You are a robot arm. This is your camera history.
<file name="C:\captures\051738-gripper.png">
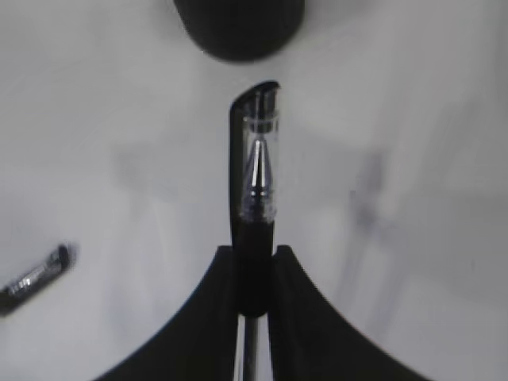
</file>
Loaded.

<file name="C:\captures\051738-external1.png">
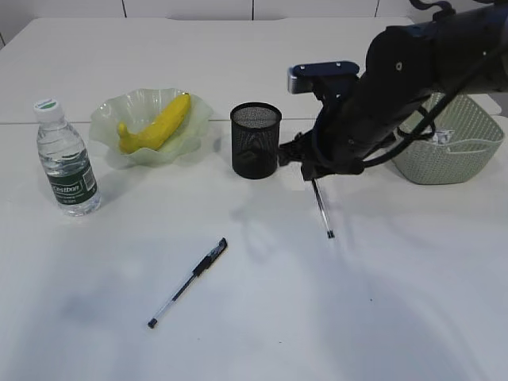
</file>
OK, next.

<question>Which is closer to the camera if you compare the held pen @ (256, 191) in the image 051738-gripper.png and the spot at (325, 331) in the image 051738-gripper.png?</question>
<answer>The spot at (325, 331) in the image 051738-gripper.png.</answer>
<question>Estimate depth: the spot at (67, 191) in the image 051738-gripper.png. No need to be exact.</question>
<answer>About 243mm.</answer>
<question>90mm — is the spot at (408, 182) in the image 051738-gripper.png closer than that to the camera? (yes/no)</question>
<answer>No.</answer>
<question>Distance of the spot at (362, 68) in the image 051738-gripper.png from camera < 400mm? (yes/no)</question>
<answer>Yes.</answer>
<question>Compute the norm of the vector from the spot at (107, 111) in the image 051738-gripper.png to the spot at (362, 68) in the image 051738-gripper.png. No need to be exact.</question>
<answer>About 160mm.</answer>
